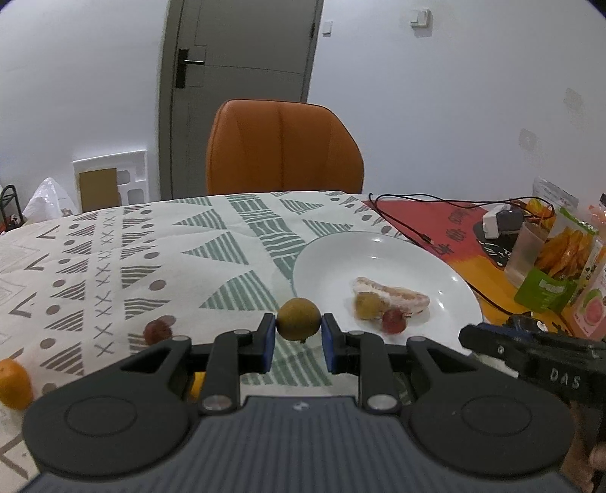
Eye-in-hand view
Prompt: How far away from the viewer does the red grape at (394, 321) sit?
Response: 24 centimeters

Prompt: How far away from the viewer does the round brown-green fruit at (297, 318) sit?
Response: 14 centimeters

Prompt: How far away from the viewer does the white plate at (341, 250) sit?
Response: 33 centimeters

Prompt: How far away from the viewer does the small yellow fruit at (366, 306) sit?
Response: 26 centimeters

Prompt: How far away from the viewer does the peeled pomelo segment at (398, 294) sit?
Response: 28 centimeters

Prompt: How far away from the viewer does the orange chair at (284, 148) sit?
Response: 76 centimeters

